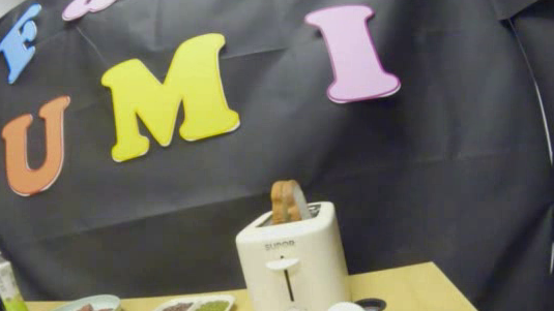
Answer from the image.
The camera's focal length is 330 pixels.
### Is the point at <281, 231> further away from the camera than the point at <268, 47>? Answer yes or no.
no

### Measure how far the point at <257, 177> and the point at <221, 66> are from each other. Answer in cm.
31.7 centimetres

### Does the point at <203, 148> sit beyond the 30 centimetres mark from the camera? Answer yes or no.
yes

